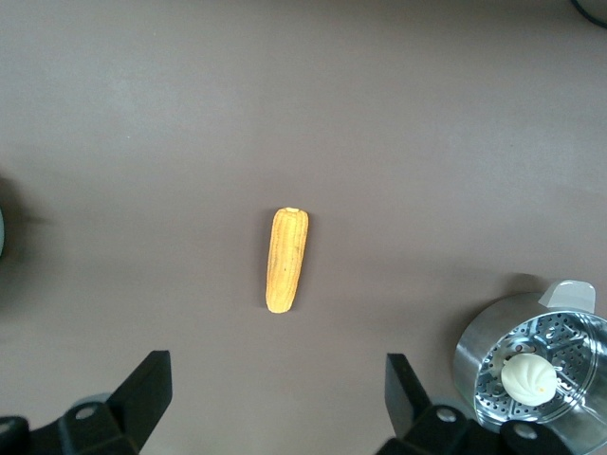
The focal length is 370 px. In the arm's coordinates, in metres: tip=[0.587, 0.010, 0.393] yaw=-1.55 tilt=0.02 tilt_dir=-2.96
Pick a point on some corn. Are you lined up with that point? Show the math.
Corn: at (289, 227)
Going straight down, the gripper lands at: (294, 237)
Error right in the picture ≈ -0.007 m
Error up in the picture ≈ 0.014 m
Picture right, in the arm's axes = (cos(yaw), sin(yaw)) = (cos(-1.55), sin(-1.55)) = (0.021, -1.000)
Picture up, in the arm's axes = (-sin(yaw), cos(yaw)) = (1.000, 0.021)
Move = error right × picture right + error up × picture up = -0.007 × (0.021, -1.000) + 0.014 × (1.000, 0.021) = (0.014, 0.007) m
Goal = tip + move = (0.587, 0.010) + (0.014, 0.007) = (0.601, 0.017) m
Distance to move = √(0.014² + 0.007²) = 0.016 m
Lined up (within 0.02 m)? 0.016 < 0.02, so yes
